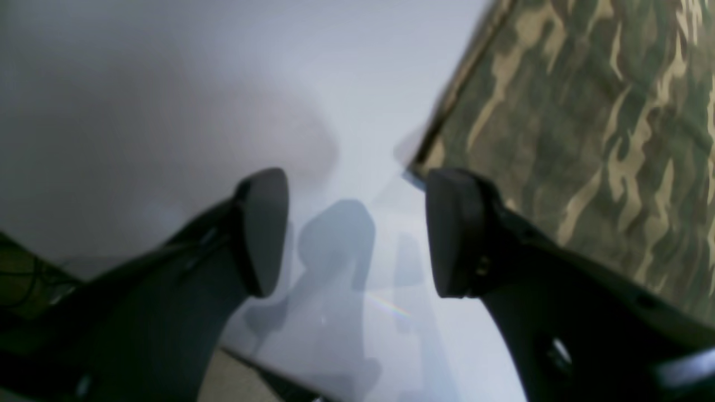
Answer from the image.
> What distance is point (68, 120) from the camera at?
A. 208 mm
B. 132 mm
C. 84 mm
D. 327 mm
B. 132 mm
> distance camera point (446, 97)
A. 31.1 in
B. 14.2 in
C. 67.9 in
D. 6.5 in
D. 6.5 in
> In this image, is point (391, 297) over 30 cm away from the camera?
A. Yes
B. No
B. No
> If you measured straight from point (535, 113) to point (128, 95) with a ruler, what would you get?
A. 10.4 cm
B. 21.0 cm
B. 21.0 cm
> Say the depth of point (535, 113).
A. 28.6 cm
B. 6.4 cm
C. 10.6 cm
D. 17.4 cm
D. 17.4 cm
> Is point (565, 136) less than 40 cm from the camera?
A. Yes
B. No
A. Yes
